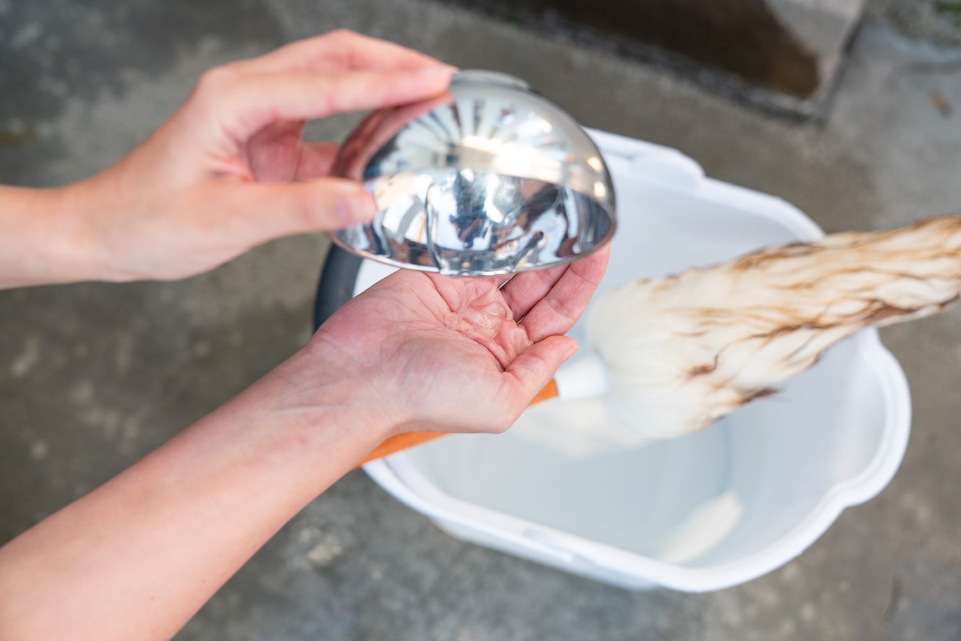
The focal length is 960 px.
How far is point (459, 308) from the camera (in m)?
0.503
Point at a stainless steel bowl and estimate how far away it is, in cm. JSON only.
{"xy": [478, 182], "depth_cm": 38.1}
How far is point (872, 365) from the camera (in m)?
0.528
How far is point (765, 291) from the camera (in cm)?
51.6
